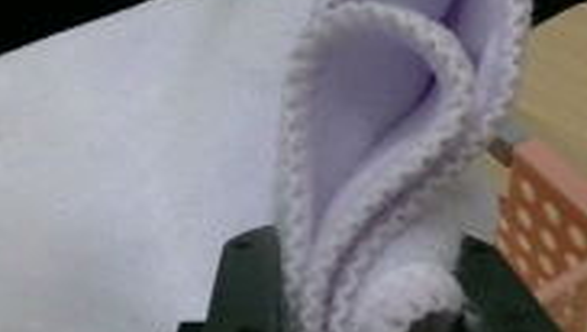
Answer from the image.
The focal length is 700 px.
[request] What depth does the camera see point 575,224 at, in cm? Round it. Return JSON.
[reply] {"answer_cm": 26}
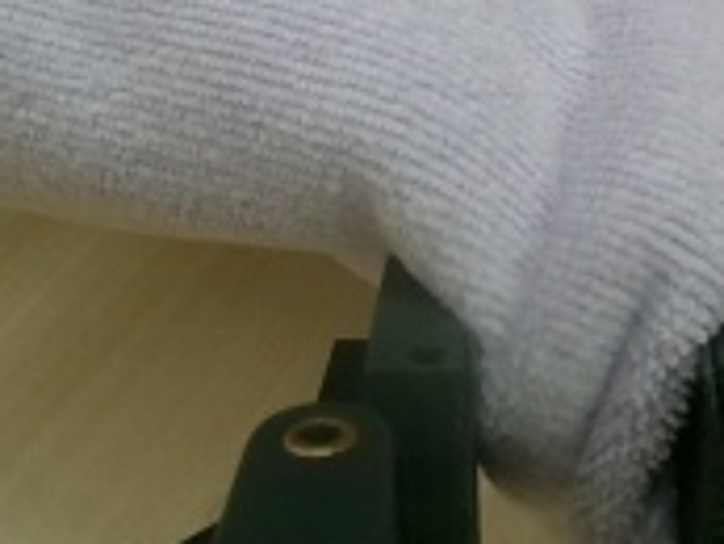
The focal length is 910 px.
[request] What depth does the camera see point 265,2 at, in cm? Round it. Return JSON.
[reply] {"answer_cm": 9}
